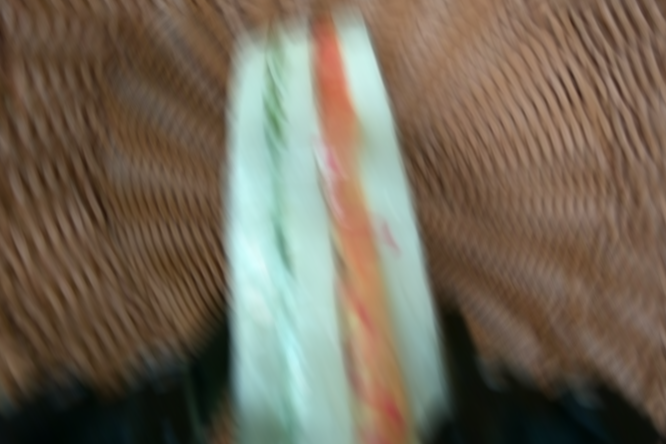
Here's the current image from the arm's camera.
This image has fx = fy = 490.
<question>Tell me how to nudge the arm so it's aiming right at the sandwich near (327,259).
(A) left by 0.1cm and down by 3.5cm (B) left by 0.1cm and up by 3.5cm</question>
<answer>B</answer>
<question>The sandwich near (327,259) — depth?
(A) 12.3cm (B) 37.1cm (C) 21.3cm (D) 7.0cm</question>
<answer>A</answer>
